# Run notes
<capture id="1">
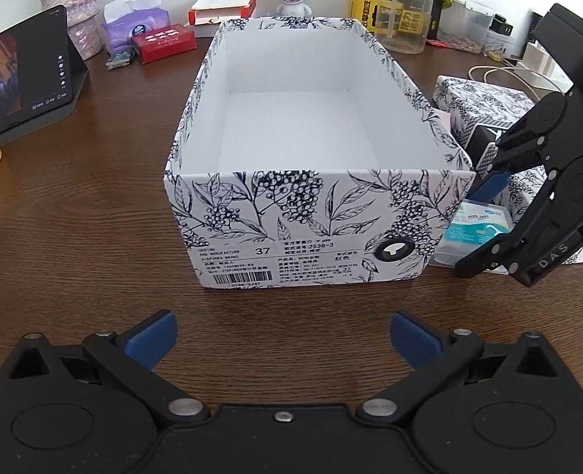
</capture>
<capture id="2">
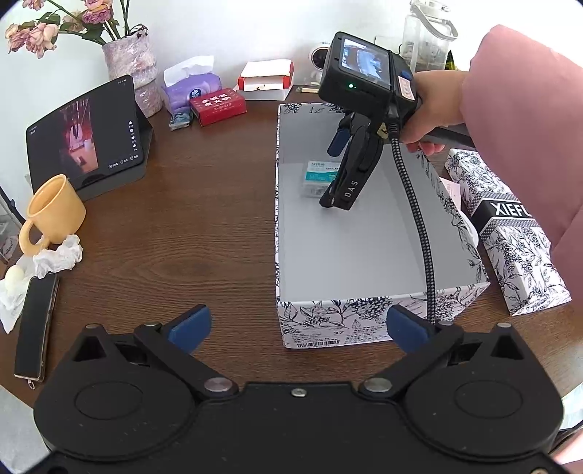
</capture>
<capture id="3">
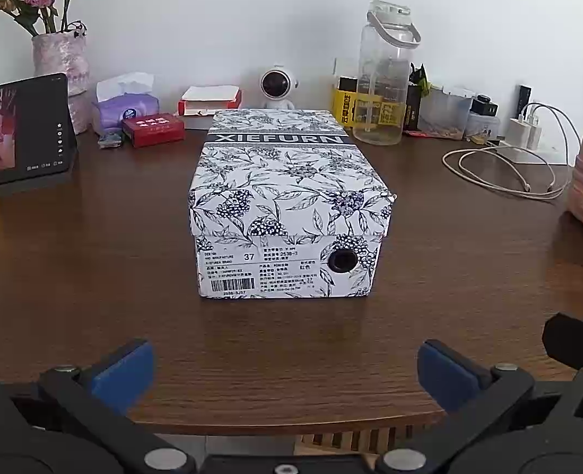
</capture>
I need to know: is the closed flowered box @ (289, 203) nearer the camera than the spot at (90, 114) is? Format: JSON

{"result": true}

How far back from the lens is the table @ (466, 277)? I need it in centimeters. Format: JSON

{"result_cm": 40.0}

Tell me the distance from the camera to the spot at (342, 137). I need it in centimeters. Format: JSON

{"result_cm": 43.9}

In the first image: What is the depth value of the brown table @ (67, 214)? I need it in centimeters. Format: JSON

{"result_cm": 26.0}

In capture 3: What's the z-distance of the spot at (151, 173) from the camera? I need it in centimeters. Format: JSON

{"result_cm": 59.3}

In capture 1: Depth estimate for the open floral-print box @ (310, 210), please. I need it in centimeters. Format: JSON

{"result_cm": 15.8}

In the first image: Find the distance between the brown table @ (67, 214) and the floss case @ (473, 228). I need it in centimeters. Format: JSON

{"result_cm": 35.2}

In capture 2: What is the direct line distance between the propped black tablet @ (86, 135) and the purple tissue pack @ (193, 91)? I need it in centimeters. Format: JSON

{"result_cm": 26.5}

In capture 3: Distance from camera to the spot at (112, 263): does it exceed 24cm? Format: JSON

{"result": true}

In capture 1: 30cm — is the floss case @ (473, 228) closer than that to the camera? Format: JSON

{"result": true}

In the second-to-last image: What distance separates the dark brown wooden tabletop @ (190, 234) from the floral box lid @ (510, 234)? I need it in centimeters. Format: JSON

{"result_cm": 40.9}

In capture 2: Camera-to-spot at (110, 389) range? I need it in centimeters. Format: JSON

{"result_cm": 4.7}

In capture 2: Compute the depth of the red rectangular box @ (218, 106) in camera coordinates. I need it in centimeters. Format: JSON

{"result_cm": 49.1}

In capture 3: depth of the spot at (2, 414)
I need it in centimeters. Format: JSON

{"result_cm": 6.1}

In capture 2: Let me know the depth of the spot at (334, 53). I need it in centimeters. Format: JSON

{"result_cm": 17.4}

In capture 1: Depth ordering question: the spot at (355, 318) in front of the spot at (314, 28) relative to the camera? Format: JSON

{"result": true}

